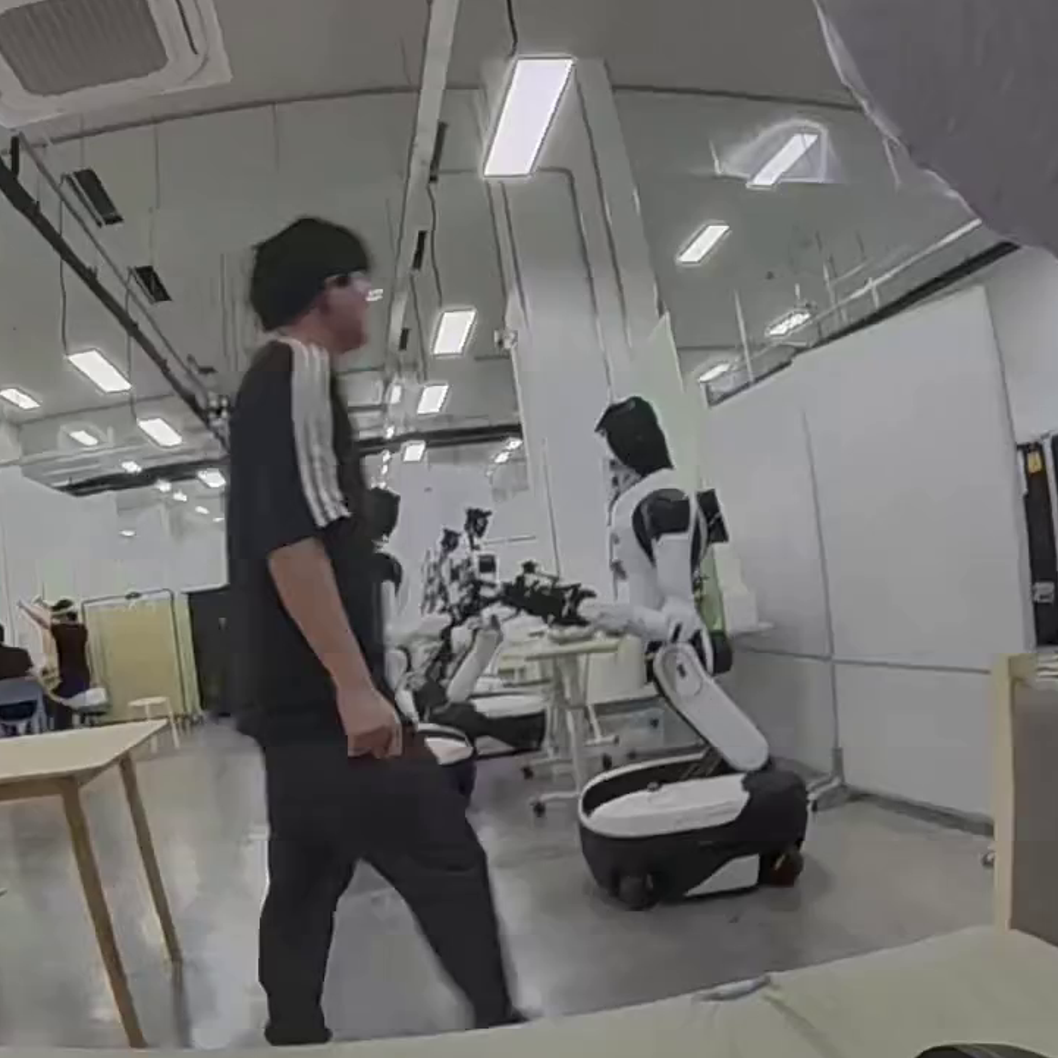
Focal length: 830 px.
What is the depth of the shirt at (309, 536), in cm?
134.2
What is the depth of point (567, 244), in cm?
570.4
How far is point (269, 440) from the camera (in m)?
1.259
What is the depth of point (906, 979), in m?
0.877
